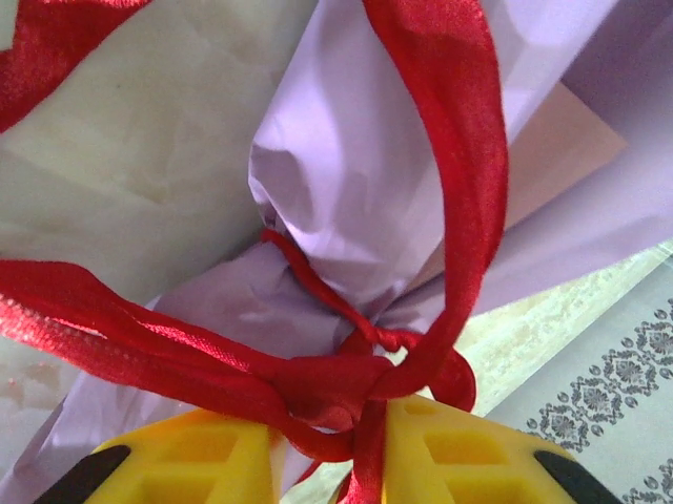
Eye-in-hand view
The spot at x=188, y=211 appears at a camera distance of 0.12 metres.
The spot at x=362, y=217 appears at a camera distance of 0.09 metres.
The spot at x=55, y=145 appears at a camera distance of 0.09 metres.
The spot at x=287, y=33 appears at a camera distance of 0.10 metres.
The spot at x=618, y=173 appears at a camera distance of 0.08 metres.
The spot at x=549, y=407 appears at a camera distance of 0.60 metres.
